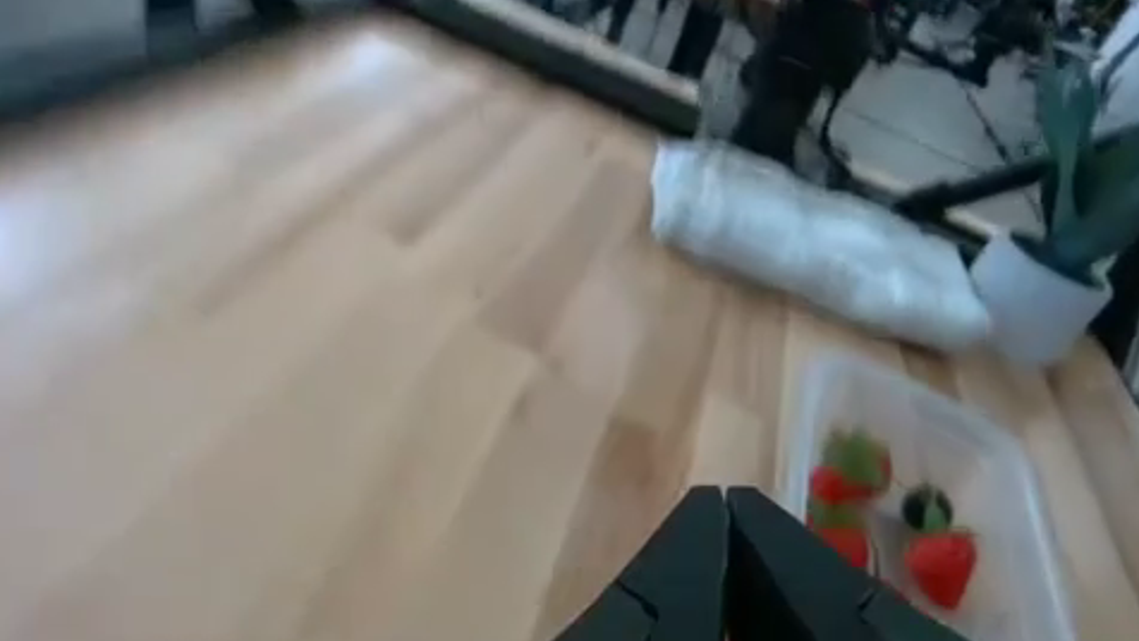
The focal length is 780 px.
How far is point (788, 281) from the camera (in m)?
0.540
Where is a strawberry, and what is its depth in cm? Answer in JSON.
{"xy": [939, 553], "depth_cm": 35.4}
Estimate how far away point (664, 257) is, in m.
0.528
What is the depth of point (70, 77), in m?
0.398
